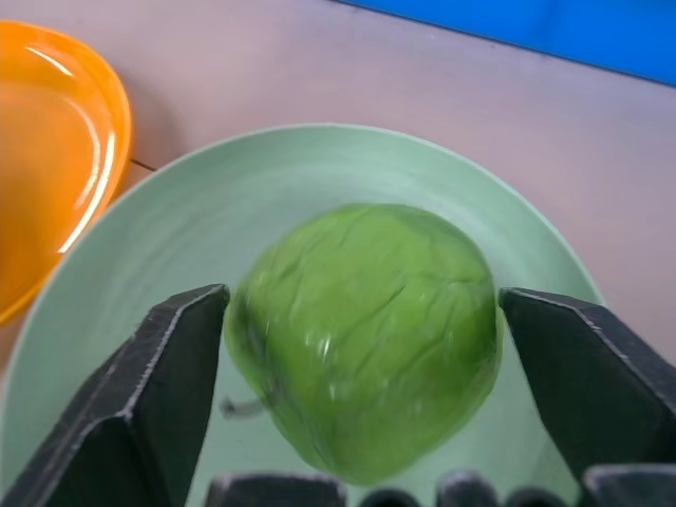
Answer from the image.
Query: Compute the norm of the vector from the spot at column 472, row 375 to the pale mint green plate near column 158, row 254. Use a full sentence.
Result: Taking depth into account, the spot at column 472, row 375 and the pale mint green plate near column 158, row 254 are 126 mm apart.
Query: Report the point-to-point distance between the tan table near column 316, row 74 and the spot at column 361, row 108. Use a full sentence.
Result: The spot at column 361, row 108 lies at a distance from the tan table near column 316, row 74 of about 37 mm.
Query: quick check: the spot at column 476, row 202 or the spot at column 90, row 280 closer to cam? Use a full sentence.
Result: Between the spot at column 476, row 202 and the spot at column 90, row 280, the one closer to the camera is the spot at column 90, row 280.
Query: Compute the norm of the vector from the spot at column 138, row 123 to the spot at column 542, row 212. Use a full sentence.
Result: The spot at column 138, row 123 and the spot at column 542, row 212 are 203 mm apart.
